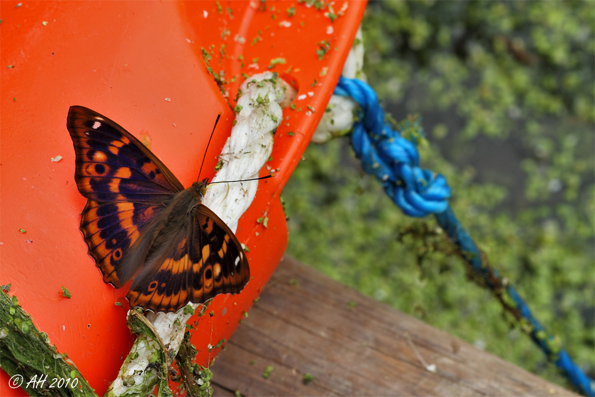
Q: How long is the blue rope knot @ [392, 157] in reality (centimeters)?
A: 4.6
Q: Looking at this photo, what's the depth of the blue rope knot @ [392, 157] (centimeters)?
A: 19.3
